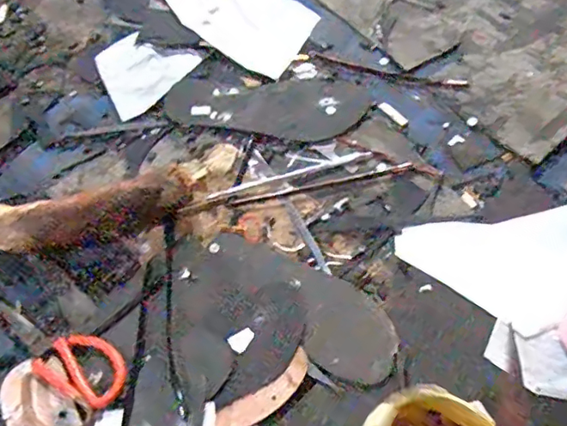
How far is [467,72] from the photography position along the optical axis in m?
0.690

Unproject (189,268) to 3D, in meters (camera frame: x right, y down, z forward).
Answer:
(-0.102, 0.060, 0.581)

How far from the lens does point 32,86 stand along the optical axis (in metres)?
0.713

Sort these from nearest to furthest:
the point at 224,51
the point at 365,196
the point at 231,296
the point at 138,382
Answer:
1. the point at 138,382
2. the point at 231,296
3. the point at 365,196
4. the point at 224,51

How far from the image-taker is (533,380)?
501 mm

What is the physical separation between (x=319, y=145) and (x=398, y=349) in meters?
0.264

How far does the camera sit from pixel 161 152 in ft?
2.153

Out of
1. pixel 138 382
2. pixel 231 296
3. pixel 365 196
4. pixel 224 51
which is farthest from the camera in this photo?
pixel 224 51

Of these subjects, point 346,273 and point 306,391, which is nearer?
point 306,391

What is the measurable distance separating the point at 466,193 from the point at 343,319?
0.212 m

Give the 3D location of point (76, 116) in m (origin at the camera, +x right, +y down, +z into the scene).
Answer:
(-0.268, -0.125, 0.688)

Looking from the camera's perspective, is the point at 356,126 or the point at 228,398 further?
the point at 356,126

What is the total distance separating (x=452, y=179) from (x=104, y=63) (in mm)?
479

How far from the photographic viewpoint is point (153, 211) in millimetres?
595

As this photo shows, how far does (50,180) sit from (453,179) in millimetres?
484

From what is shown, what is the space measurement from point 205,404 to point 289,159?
301 mm

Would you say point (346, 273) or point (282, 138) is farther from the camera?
point (282, 138)

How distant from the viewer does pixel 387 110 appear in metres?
0.676

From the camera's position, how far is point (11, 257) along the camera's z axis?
0.571 m

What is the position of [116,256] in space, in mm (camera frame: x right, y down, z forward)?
(-182, 47, 583)

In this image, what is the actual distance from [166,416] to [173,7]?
0.541 m

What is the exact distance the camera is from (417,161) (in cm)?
64.2

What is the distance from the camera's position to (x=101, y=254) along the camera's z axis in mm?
582
